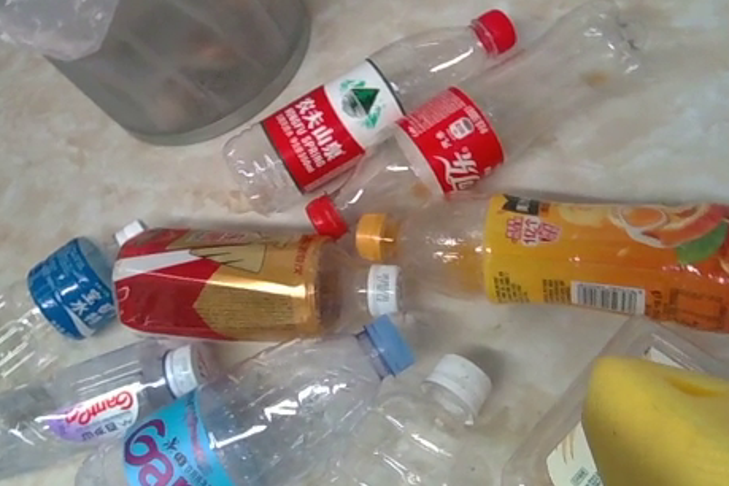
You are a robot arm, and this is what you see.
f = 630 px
<question>To line the orange-label bottle at (680, 264) up vertically with the blue-labelled bottle at (215, 455) in the picture, must the orange-label bottle at (680, 264) slide to the right?</question>
<answer>no</answer>
<question>If I put my fingers on the right side of the orange-label bottle at (680, 264), from the camera's view, are they between the orange-label bottle at (680, 264) and the blue-labelled bottle at (215, 455)?</question>
<answer>no</answer>
